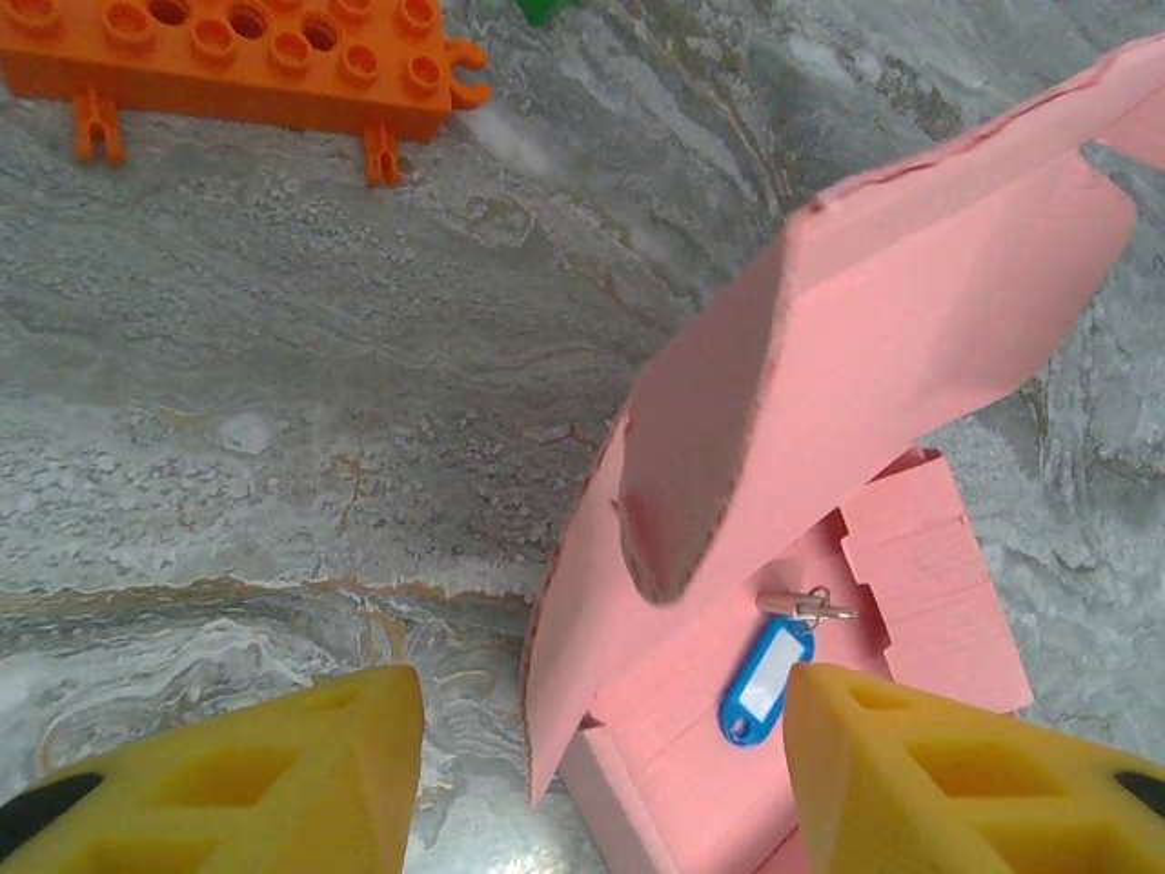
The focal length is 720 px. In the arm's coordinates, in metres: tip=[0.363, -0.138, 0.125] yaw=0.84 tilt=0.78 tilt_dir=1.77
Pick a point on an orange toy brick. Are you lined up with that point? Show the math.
Orange toy brick: at (237, 64)
Going straight down, the gripper lands at: (389, 626)
Error right in the picture ≈ -0.047 m
Error up in the picture ≈ 0.130 m
Picture right, in the arm's axes = (cos(yaw), sin(yaw)) = (cos(0.84), sin(0.84)) = (0.667, 0.745)
Picture up, in the arm's axes = (-sin(yaw), cos(yaw)) = (-0.745, 0.667)
Move = error right · picture right + error up · picture up = -0.047 · (0.667, 0.745) + 0.130 · (-0.745, 0.667) = (-0.128, 0.052) m
Target = tip + move = (0.363, -0.138) + (-0.128, 0.052) = (0.235, -0.086) m
Distance to move = √((-0.128)² + 0.052²) = 0.138 m
Lined up (within 0.02 m)? 0.138 ≥ 0.02, so no
